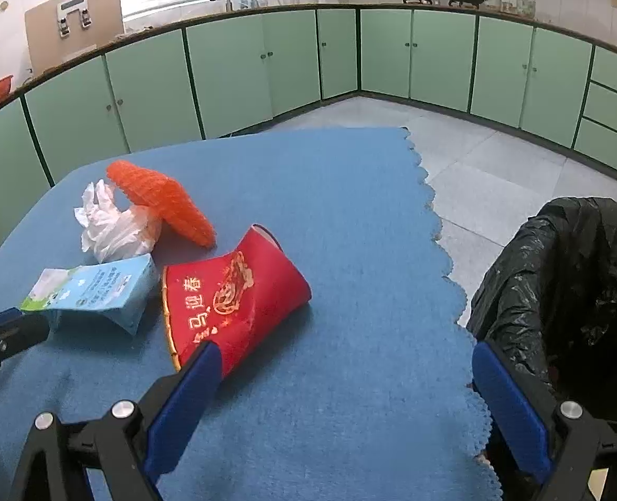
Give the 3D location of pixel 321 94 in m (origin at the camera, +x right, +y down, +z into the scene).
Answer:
(0.066, -1.101, 2.080)

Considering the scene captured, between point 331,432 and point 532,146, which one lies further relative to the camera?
point 532,146

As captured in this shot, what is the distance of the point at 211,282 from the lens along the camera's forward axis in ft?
0.63

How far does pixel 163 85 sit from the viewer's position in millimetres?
1350

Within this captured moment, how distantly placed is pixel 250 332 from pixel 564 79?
198.2cm

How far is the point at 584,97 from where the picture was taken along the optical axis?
3.641 ft

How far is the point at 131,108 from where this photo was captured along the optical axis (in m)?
1.29

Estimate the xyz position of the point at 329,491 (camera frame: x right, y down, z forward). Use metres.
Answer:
(0.005, 0.100, 0.107)

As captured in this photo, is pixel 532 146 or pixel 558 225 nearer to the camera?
pixel 558 225

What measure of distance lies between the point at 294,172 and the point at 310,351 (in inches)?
7.74

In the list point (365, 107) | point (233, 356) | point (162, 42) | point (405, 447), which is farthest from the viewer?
point (365, 107)

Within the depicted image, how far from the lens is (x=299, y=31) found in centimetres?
169.1

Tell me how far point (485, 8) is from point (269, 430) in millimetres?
2315

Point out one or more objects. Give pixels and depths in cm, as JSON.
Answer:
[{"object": "red paper cup", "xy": [234, 299], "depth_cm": 16.5}]

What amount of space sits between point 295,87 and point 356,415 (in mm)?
2103

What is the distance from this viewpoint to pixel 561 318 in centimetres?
21.2

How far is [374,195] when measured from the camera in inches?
10.29

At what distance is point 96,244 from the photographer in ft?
0.71
